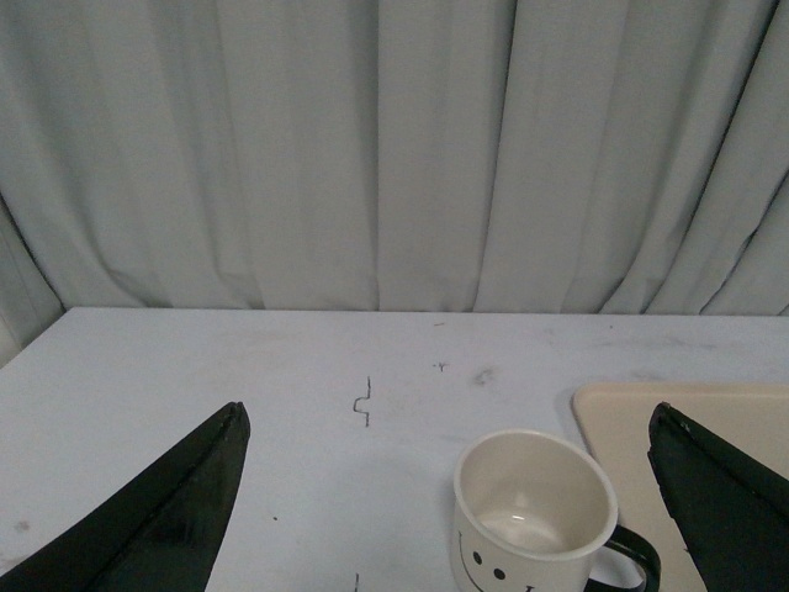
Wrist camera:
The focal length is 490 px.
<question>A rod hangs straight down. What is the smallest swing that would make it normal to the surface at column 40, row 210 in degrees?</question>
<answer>82°</answer>
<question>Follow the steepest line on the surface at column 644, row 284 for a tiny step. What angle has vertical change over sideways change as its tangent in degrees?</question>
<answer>77°</answer>
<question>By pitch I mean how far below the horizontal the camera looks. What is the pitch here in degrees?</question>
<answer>30°</answer>
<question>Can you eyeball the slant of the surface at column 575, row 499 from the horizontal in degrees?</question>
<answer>89°</answer>
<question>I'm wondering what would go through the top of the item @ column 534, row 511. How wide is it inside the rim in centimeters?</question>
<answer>8.7 cm</answer>
